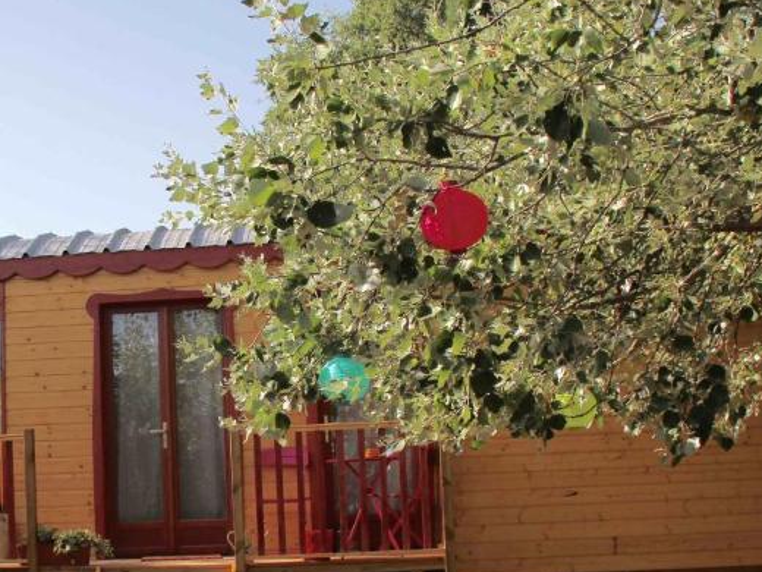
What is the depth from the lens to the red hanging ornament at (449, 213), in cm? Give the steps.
Edges: (453, 182), (453, 254)
Actual span across the view: about 19.0 cm
Span in pixels = 254 - 182 = 72 px
Focal length: about 1220 px
Depth = focal length * actual span / span in pixels = 1220 * 19.0 / 72 = 321.9 cm
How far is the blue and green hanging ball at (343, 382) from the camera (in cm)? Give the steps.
Edges: (317, 382), (370, 382)
Actual span across the view: about 18.9 cm
Span in pixels = 370 - 317 = 53 px
Depth = focal length * actual span / span in pixels = 1220 * 18.9 / 53 = 435.1 cm
